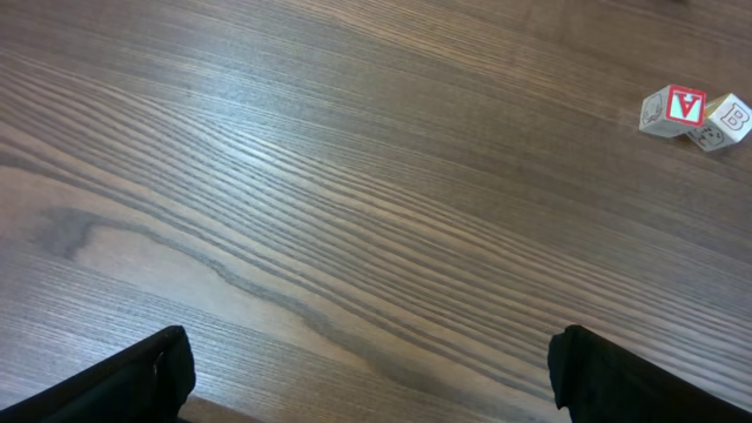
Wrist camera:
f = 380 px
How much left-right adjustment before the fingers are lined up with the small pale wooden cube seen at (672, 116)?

right by 23.4 centimetres

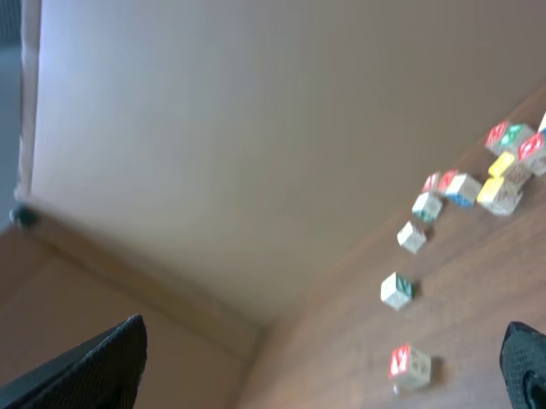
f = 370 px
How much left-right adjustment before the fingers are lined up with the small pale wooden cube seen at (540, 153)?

right by 22.7 centimetres

